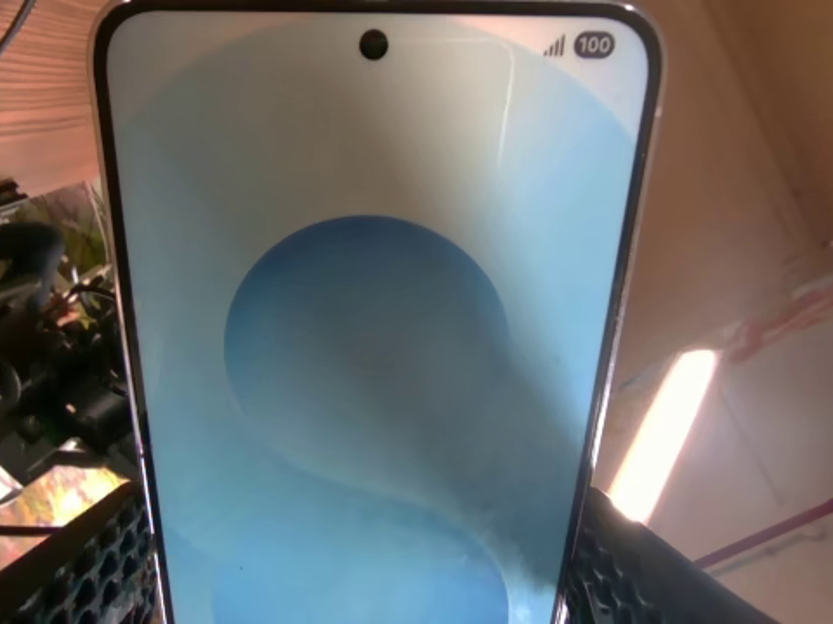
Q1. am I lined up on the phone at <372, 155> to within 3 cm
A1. nope

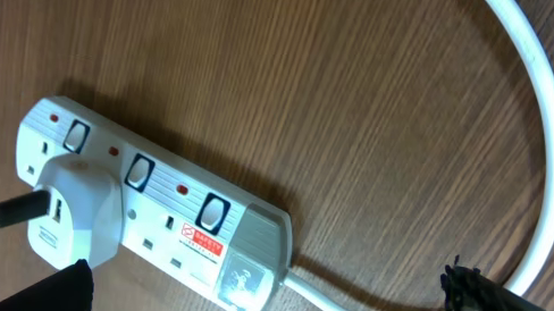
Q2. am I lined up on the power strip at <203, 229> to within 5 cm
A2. nope

